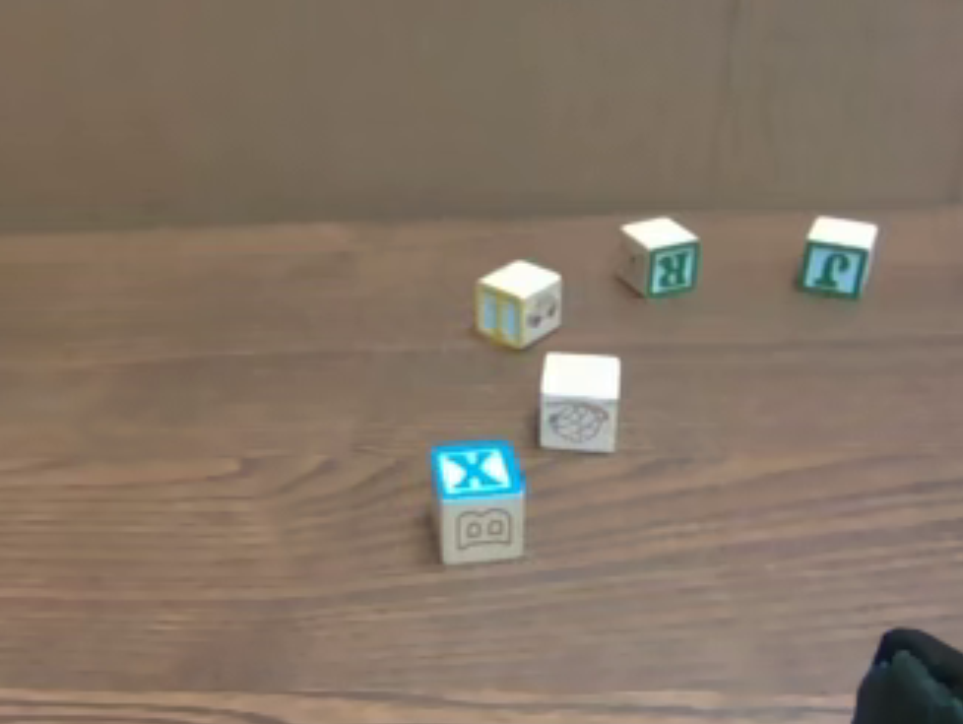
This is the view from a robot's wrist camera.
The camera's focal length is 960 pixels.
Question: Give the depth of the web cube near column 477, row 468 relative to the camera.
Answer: The depth is 34.7 centimeters.

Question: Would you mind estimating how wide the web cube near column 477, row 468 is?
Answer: Just about 3.2 centimeters.

